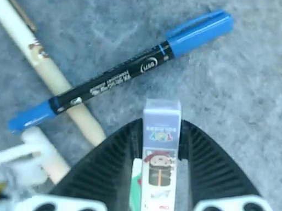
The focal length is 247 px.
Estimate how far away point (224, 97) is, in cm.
16.1
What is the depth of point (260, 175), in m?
0.166
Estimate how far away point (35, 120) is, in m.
0.148
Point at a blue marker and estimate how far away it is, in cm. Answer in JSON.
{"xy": [126, 71], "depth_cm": 14.5}
